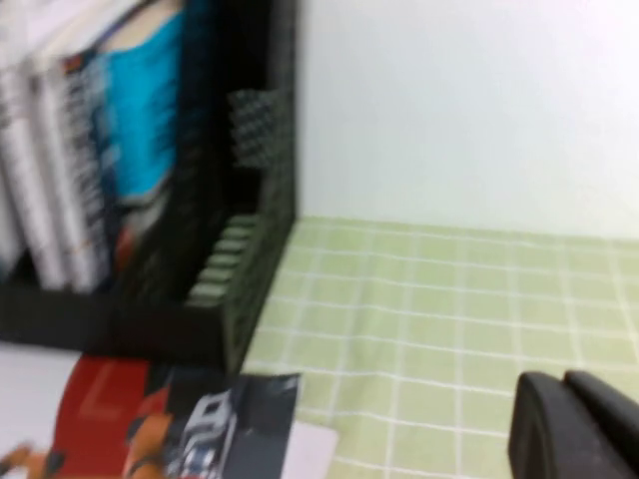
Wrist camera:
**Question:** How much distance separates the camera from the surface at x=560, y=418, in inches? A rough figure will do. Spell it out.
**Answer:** Four inches.

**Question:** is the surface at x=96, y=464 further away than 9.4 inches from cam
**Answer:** Yep.

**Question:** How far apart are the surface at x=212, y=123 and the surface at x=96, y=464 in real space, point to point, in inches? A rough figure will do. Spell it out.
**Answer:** Thirteen inches.

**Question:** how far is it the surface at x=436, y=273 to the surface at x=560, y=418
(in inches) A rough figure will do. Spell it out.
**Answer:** Twenty inches.

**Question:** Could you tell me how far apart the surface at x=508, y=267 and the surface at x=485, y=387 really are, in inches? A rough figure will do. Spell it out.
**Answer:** Six inches.

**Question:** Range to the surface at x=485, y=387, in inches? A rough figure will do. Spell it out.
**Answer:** Nineteen inches.

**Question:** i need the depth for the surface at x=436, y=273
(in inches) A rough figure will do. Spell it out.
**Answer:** Twenty-three inches.

